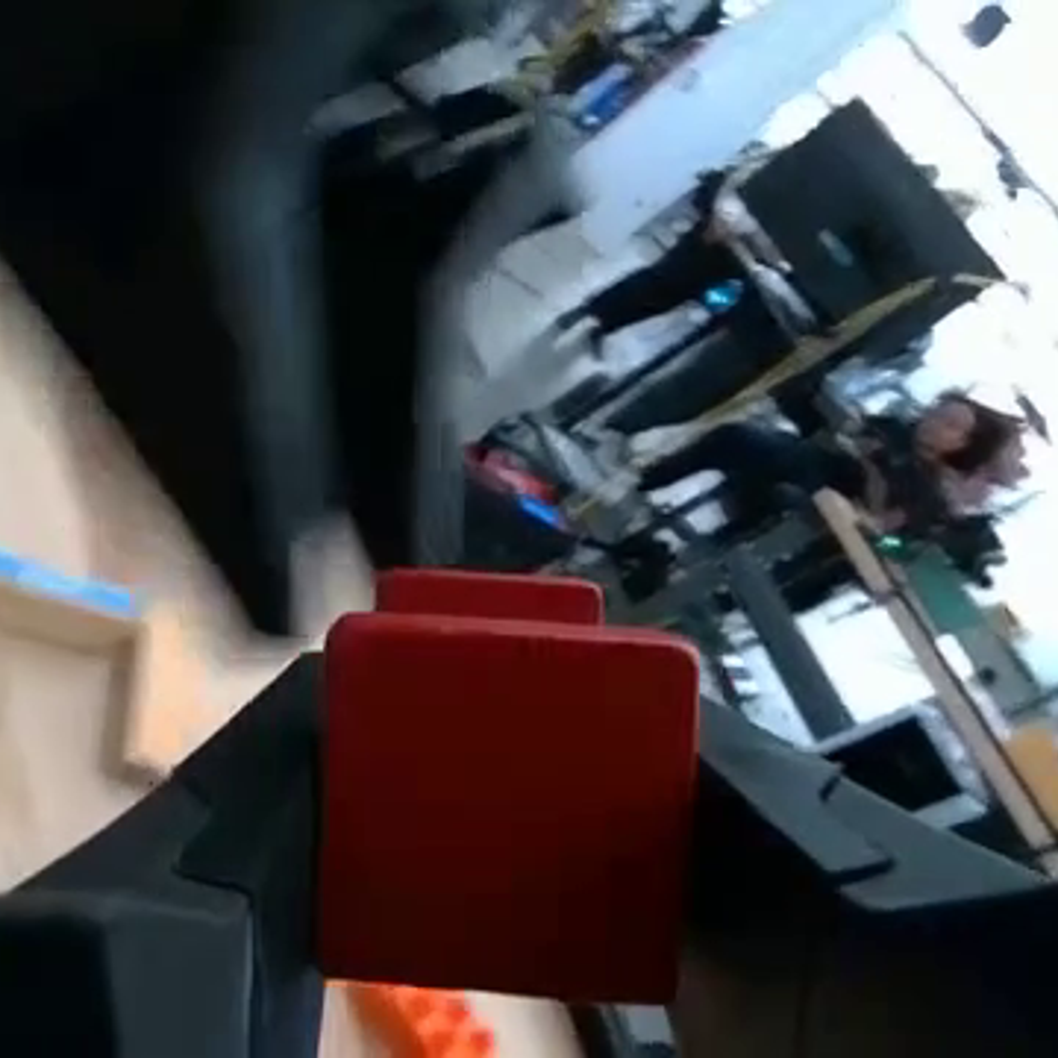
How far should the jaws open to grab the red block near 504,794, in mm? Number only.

31

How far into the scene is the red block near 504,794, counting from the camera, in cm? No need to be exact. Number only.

8

